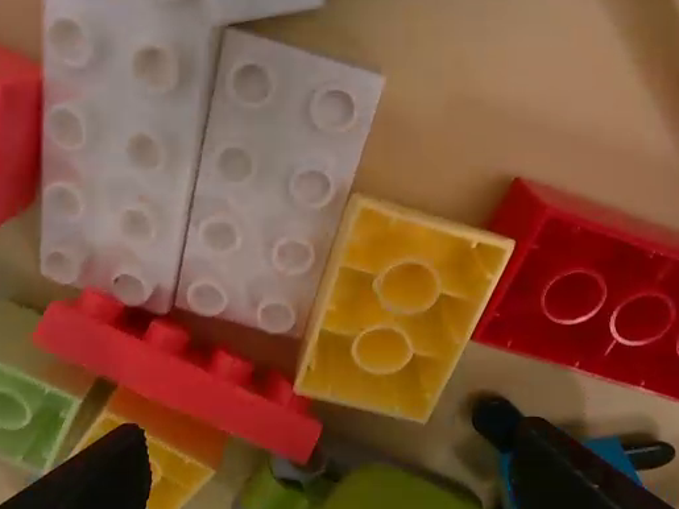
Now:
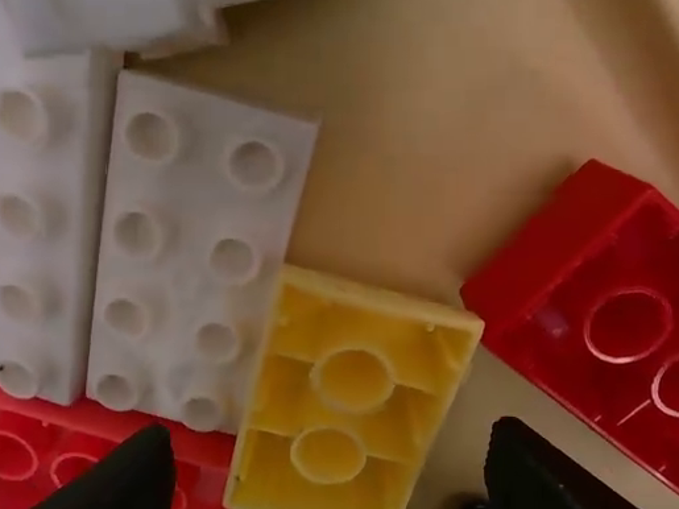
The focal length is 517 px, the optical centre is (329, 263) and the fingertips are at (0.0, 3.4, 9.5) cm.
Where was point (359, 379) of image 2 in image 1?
[410, 288]
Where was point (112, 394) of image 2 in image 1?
[206, 301]
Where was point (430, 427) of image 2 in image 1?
[466, 328]
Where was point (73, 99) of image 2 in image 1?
[194, 53]
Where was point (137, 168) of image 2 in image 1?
[240, 110]
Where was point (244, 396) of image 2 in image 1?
[319, 300]
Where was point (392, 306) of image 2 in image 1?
[444, 227]
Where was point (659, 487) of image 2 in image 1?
[644, 397]
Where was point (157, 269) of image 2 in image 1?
[249, 195]
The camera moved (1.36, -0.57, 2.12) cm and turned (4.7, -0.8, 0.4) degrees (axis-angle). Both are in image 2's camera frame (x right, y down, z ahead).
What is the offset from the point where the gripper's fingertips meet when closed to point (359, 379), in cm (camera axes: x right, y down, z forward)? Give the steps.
Match in image 1: (410, 288)
Lens distortion: small
Without the rotation = (410, 288) rotated by (-4.7, 0.8, -0.4) degrees = (418, 330)
Shift in x = 418 - 359 = 59 px
Pixels from centre = 418 - 329 = 89 px
Depth = (focal length · move right - pixels from centre · move ahead) / shift = (517 · 1.36 - 89 · 2.12) / 59 = (703.12 - 188.68) / 59 = 514.44 / 59 = 8.7 cm
Right of the camera = (x - centre x) · depth / focal length = (359 - 329) · 8.7 / 517 = 0.5 cm
Down from the camera = (y - centre y) · depth / focal length = (379 - 263) · 8.7 / 517 = 2.0 cm
From the fingertips = (right, down, depth) - fingertips = (0.5, 2.0, 8.7) - (0.0, 3.4, 9.5) = (0.5, -1.4, -0.8) cm
If I closed now, would that point be between the fingertips? maybe
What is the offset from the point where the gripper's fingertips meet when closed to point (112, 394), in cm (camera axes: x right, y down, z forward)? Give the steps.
Match in image 1: (206, 301)
Lens distortion: small
Without the rotation = (206, 301) rotated by (-4.7, 0.8, -0.4) degrees = (213, 345)
Shift in x = 213 - 112 = 101 px
Pixels from centre = 213 - 329 = -116 px
Depth = (focal length · move right - pixels from centre · move ahead) / shift = (517 · 1.36 - (-116) · 2.12) / 101 = (703.12 - (-245.92)) / 101 = 949.04 / 101 = 9.4 cm
Right of the camera = (x - centre x) · depth / focal length = (112 - 329) · 9.4 / 517 = -3.9 cm
Down from the camera = (y - centre y) · depth / focal length = (394 - 263) · 9.4 / 517 = 2.4 cm
From the fingertips = (right, down, depth) - fingertips = (-3.9, 2.4, 9.4) - (0.0, 3.4, 9.5) = (-3.9, -1.0, -0.1) cm
If I closed now, would that point be between the fingertips? maybe
